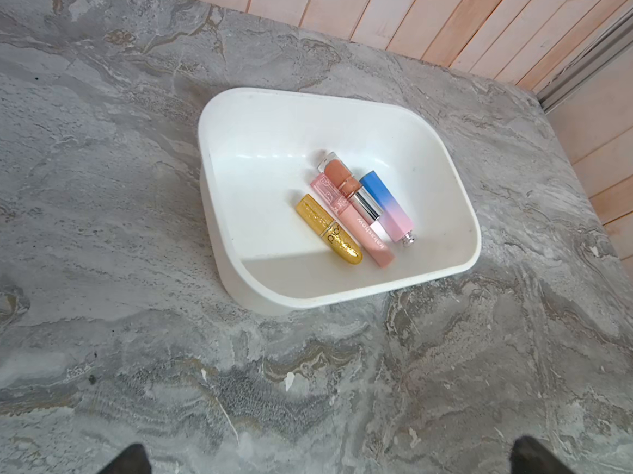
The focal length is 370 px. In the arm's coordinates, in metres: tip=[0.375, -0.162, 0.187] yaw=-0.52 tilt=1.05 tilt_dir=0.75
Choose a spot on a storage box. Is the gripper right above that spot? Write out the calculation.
Storage box: pixel (271, 184)
Going straight down, the gripper lands at: (208, 460)
Error right in the image ≈ 0.023 m
Error up in the image ≈ 0.204 m
Image right, in the arm's axes = (cos(yaw), sin(yaw)) = (cos(-0.52), sin(-0.52)) = (0.868, -0.497)
Image up, in the arm's axes = (-sin(yaw), cos(yaw)) = (0.497, 0.868)
Move = error right * image right + error up * image up = 0.023 * (0.868, -0.497) + 0.204 * (0.497, 0.868) = (0.121, 0.166) m
New position = tip + move = (0.375, -0.162) + (0.121, 0.166) = (0.496, 0.004) m
Distance to move = sqrt(0.121^2 + 0.166^2) = 0.205 m
Lined up (within 0.02 m)? 0.205 >= 0.02, so no
